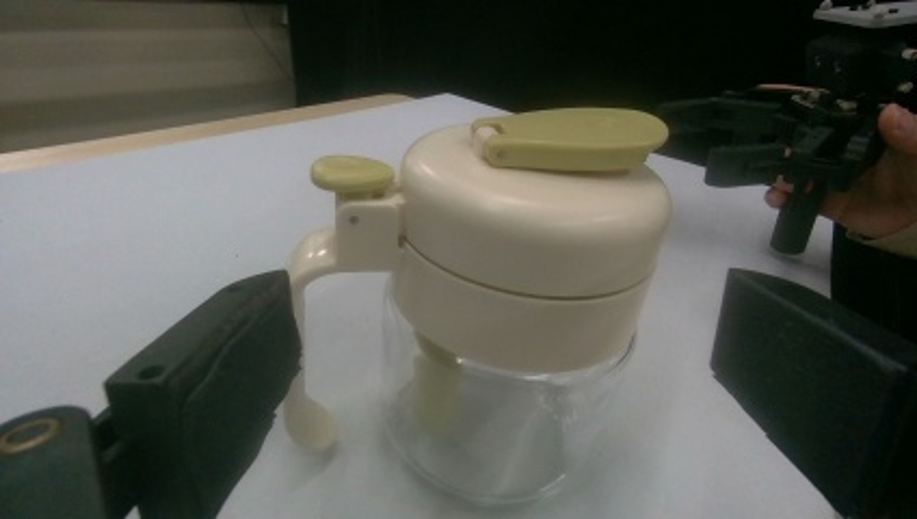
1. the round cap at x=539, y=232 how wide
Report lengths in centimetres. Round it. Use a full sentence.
Width-wise, the round cap at x=539, y=232 comes in at 4 centimetres.
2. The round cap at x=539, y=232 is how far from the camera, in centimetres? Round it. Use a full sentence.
The z-distance from the camera to the round cap at x=539, y=232 is 11 centimetres.
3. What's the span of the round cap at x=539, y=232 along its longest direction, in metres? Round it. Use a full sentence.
Physically, the round cap at x=539, y=232 is about 0.07 metres in length.
